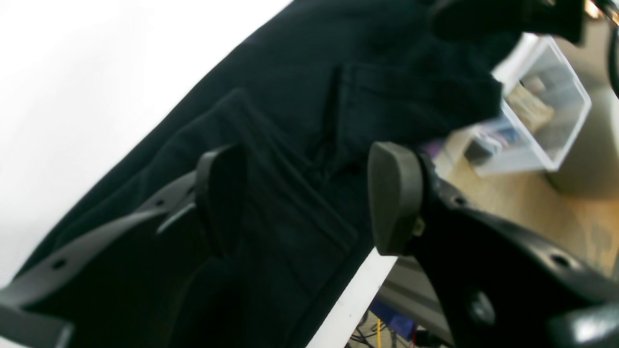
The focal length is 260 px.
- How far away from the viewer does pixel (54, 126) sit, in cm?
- I'd say 16.4 cm.
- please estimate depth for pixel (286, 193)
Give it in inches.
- Approximately 7.9 in.
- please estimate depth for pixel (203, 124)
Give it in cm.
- About 18.6 cm.
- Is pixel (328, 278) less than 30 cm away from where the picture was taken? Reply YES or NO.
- YES.
